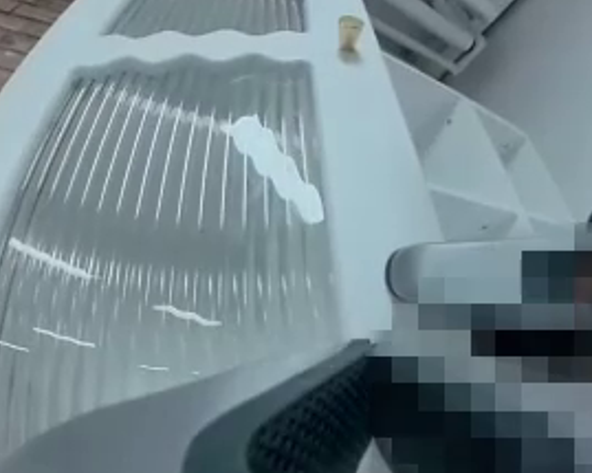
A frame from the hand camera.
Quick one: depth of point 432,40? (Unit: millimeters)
The depth is 1144mm.
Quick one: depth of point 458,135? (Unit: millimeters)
The depth is 647mm.
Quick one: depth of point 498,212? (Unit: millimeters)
The depth is 490mm.
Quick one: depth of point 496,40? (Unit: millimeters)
The depth is 1205mm.
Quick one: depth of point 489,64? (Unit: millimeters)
The depth is 1244mm.
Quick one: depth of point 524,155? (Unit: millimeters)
The depth is 753mm.
